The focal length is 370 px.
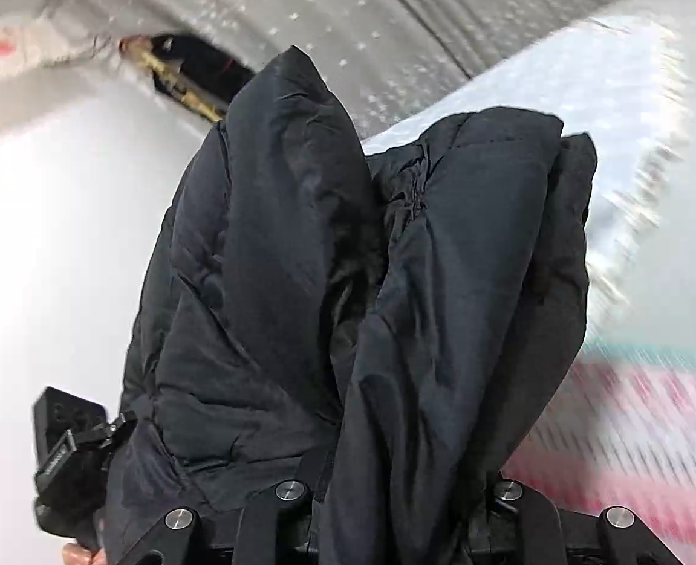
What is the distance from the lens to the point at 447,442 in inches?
3.20

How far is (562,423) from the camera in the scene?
0.216 meters

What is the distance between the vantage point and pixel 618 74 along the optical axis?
43.0 cm

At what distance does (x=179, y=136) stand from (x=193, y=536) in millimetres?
1930

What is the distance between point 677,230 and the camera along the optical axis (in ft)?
0.775

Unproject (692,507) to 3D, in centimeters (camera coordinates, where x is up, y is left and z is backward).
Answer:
(-12.0, -18.6, -11.1)

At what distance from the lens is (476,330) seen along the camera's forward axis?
0.090 meters

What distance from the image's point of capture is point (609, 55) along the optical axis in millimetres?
482

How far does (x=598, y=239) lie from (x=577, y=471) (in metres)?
0.219

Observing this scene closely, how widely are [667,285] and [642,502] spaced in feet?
0.577

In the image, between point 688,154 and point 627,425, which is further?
point 688,154

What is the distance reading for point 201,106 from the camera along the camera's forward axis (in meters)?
1.572

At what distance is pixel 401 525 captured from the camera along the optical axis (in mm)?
73

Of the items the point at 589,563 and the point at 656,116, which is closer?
the point at 589,563

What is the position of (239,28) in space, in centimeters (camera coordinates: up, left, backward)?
(116.1, 53.4, -138.4)

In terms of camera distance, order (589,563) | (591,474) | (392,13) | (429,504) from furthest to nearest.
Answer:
(392,13), (591,474), (429,504), (589,563)

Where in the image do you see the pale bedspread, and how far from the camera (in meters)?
(611, 100), 0.407 meters

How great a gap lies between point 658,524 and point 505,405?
0.163 meters
